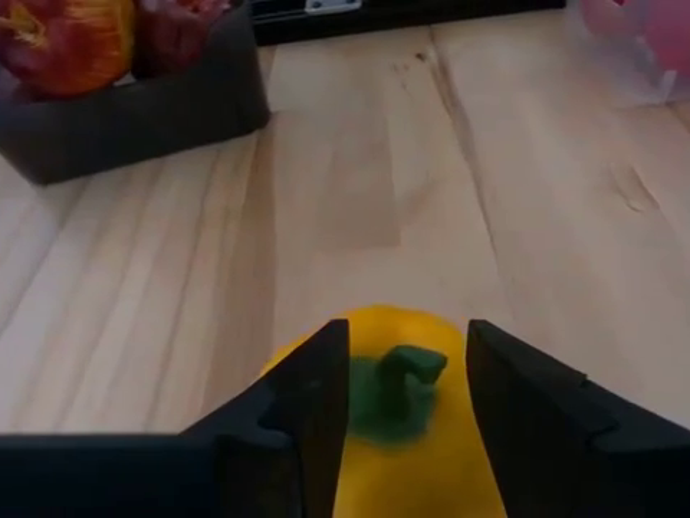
[request] Estimate the camera's range to point (268,230). (Unit: centimeters) Round it.
[reply] 27 cm
[request] Looking at this photo, what's the depth of point (654,92)? (Unit: centimeters) Round it.
[reply] 30 cm
[request] Which one is more in the foreground, point (673,367) or point (262,108)?
[reply] point (673,367)
